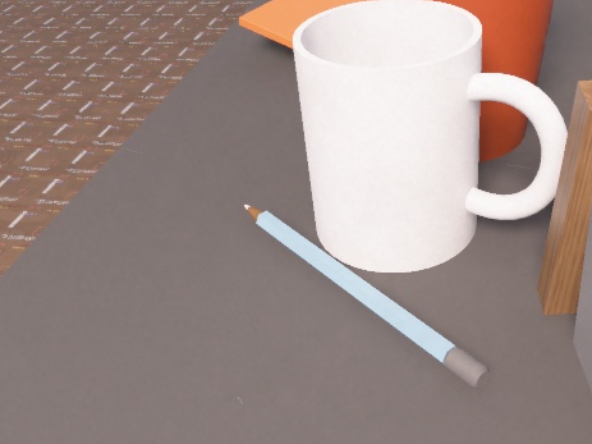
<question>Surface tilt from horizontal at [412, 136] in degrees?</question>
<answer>90</answer>
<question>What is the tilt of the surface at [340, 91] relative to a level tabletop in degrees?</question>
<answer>90</answer>
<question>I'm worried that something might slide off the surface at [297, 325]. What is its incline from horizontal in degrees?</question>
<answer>0</answer>
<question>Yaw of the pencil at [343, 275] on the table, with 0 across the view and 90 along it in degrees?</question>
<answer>53</answer>
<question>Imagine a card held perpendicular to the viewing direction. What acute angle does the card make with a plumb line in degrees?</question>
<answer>36</answer>
